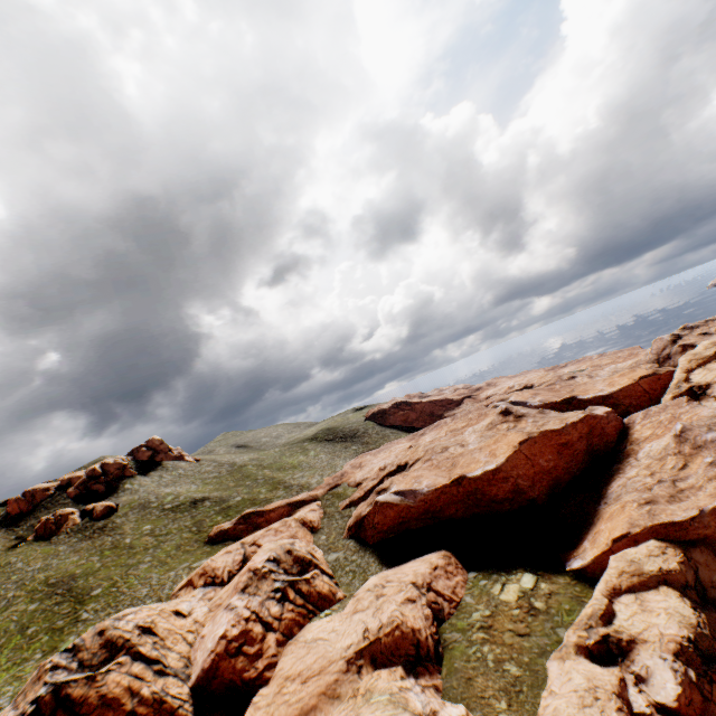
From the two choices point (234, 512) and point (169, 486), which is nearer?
point (234, 512)

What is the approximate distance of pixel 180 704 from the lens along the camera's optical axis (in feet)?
89.4

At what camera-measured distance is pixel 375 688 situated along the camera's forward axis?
2523 centimetres

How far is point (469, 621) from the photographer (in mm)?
32031

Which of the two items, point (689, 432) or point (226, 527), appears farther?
point (226, 527)

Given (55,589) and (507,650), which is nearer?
(507,650)

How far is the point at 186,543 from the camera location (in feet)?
178

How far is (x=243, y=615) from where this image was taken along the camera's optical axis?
106 ft

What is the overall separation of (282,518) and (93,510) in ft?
120

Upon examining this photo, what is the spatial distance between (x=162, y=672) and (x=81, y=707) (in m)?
5.30

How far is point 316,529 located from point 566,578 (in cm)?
3192

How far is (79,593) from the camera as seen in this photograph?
45.2m

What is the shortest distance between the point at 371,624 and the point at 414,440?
1844 inches

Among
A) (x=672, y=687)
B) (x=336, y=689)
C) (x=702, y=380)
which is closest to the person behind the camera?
(x=672, y=687)

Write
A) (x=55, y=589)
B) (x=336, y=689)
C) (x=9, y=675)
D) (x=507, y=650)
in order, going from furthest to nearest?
1. (x=55, y=589)
2. (x=9, y=675)
3. (x=507, y=650)
4. (x=336, y=689)

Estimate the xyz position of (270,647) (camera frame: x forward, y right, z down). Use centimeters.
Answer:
(3073, -754, 2483)

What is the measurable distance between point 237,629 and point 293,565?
27.8ft

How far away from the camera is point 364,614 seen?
3181 cm

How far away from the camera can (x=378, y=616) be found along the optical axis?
3036 cm

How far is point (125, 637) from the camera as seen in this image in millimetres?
30562

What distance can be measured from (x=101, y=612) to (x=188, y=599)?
11.3 m

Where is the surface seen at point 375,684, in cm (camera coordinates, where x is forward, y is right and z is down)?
(2570, 124, 2341)

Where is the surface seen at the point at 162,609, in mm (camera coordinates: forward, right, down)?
(35125, -19154, 24642)
